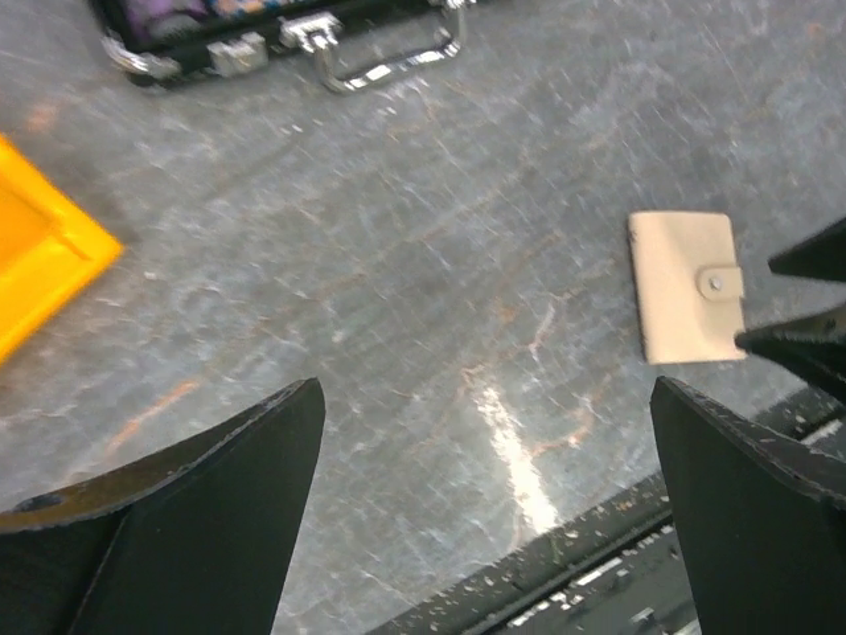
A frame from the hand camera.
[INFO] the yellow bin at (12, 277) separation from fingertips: 25 cm
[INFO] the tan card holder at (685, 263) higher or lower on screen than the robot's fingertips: higher
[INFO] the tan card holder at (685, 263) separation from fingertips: 30 cm
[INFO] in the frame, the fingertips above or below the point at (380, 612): above
